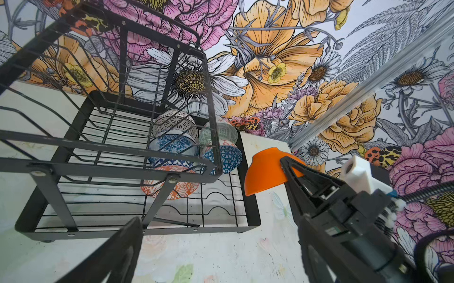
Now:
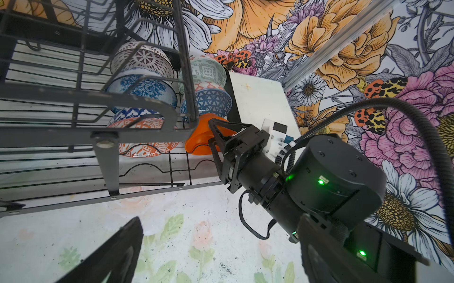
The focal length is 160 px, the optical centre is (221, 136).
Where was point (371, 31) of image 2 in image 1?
[361, 107]
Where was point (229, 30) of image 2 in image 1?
[242, 103]
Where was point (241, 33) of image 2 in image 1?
[252, 105]
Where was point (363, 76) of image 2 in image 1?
[361, 143]
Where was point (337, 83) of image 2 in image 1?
[339, 147]
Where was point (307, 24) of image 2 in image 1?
[306, 100]
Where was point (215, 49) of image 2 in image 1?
[230, 115]
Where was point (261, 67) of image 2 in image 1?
[268, 129]
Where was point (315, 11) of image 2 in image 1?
[311, 92]
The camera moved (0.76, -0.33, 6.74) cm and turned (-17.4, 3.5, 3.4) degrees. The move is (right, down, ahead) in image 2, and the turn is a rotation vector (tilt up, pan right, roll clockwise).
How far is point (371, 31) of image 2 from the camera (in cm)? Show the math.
Match in image 1: (361, 107)
Lens distortion: small, but non-square pixels can throw off triangulation
Estimated depth ~ 48.7 cm
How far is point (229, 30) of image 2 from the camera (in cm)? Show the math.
Match in image 1: (242, 103)
Lens distortion: small, but non-square pixels can throw off triangulation
Estimated depth ~ 43.7 cm
